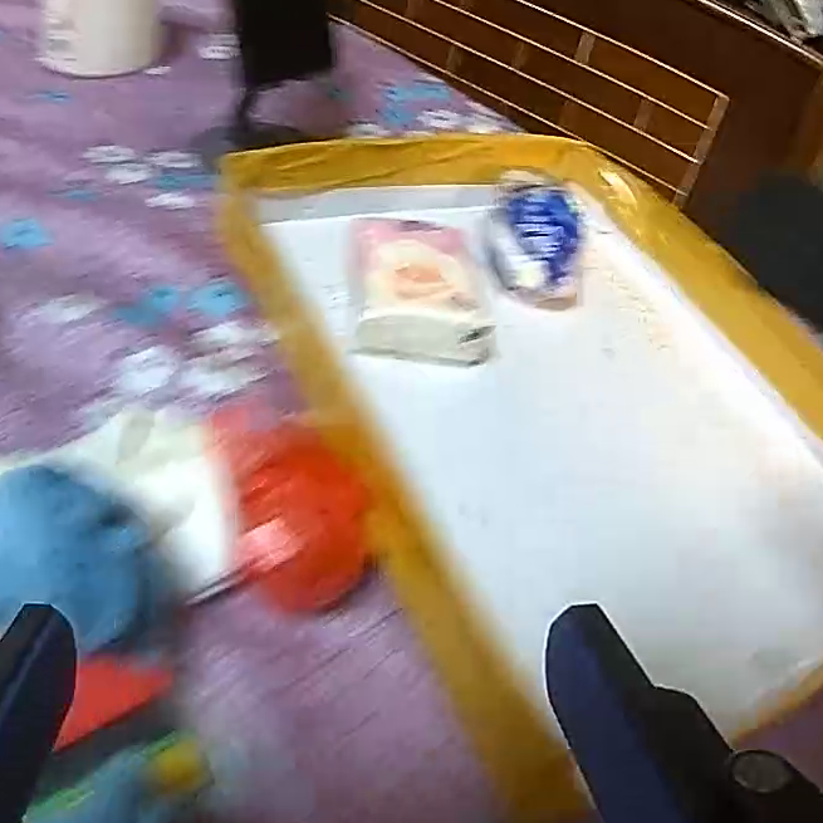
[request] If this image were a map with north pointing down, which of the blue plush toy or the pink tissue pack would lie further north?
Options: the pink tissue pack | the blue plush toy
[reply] the blue plush toy
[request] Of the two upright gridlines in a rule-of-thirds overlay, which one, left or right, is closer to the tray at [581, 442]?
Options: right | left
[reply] right
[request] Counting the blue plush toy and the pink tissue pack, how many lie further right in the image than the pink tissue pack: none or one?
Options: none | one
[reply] none
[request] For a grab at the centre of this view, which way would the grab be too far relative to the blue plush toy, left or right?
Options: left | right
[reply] right
